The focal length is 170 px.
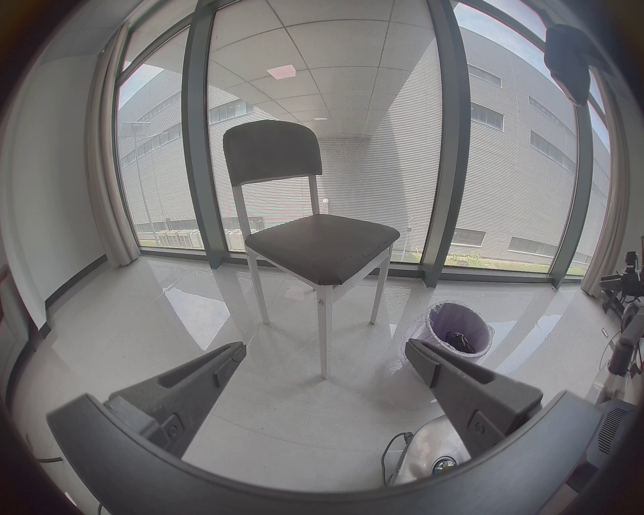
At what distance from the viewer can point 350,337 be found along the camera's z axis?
0.679 metres

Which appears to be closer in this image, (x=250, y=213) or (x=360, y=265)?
(x=360, y=265)

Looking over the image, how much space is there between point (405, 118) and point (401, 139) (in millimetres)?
114

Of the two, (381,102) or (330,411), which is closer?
(330,411)

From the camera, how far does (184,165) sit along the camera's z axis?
954mm

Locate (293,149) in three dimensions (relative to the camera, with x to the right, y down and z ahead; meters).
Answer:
(-0.102, -0.391, 0.553)

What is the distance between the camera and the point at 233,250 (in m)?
1.227

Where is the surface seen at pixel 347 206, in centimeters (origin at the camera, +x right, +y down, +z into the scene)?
(14.9, -29.8, 96.3)

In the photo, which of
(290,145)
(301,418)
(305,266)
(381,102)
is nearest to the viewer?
(305,266)

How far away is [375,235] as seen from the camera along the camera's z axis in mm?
478

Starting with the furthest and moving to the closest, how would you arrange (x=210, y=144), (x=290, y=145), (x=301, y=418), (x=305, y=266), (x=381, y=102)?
(x=210, y=144) > (x=381, y=102) > (x=290, y=145) > (x=301, y=418) > (x=305, y=266)

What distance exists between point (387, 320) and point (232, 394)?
69.9cm

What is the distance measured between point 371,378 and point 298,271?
47.3cm

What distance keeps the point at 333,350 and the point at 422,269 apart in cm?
75.7

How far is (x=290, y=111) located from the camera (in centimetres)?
75.0

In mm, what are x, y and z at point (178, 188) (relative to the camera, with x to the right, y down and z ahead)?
(-1113, -541, 1050)

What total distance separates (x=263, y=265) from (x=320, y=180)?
67.2 centimetres

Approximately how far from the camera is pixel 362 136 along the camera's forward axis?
0.768m

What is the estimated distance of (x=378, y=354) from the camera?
0.604 meters

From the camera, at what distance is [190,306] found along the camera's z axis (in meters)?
0.807

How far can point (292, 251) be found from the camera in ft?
1.326

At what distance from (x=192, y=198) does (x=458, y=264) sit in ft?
5.886

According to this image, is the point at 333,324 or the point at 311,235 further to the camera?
the point at 333,324
